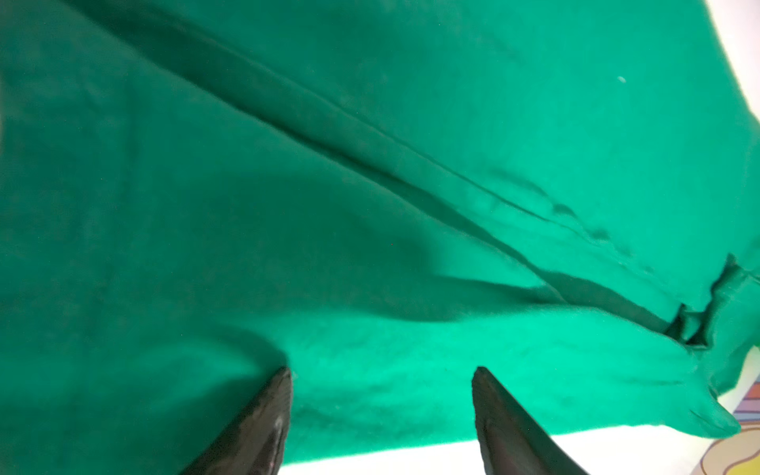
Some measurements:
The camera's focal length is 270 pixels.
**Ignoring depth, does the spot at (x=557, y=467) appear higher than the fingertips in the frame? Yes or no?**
No.

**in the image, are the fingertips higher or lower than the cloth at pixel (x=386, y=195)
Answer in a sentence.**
In the image, the fingertips appear lower than the cloth at pixel (x=386, y=195).

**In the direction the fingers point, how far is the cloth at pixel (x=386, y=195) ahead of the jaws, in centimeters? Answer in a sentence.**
The gripper's remaining advance to be level with the cloth at pixel (x=386, y=195) is 2.8 centimeters.

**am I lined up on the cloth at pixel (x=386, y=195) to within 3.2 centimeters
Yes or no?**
no

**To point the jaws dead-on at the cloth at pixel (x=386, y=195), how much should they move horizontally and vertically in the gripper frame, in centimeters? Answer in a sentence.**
The sideways and vertical offset from the gripper's axis to the cloth at pixel (x=386, y=195) is 0.3 centimeters to the right and 5.7 centimeters up.

